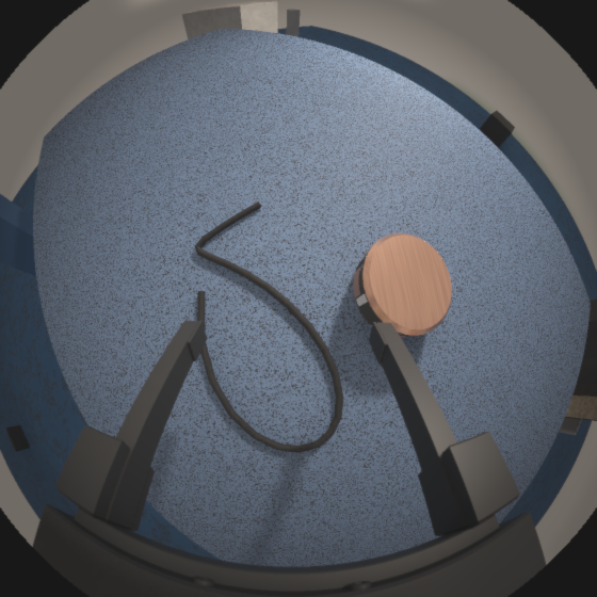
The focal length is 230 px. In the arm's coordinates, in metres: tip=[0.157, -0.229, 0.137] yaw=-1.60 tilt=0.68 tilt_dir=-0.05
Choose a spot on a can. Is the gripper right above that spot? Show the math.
Can: pixel (403, 285)
Where the gripper would land, going straight down: (287, 335)
Gap right in the picture ≈ 0.086 m
Gap up in the picture ≈ 0.035 m
Picture right, in the arm's axes = (cos(yaw), sin(yaw)) = (cos(-1.60), sin(-1.60)) = (-0.029, -1.000)
Picture up, in the arm's axes = (-sin(yaw), cos(yaw)) = (1.000, -0.029)
Move = gap right · picture right + gap up · picture up = 0.086 · (-0.029, -1.000) + 0.035 · (1.000, -0.029) = (0.033, -0.087) m
Target = tip + move = (0.157, -0.229) + (0.033, -0.087) = (0.190, -0.316) m
Distance to move = √(0.033² + (-0.087)²) = 0.093 m
Lined up (within 0.02 m)? 0.093 ≥ 0.02, so no
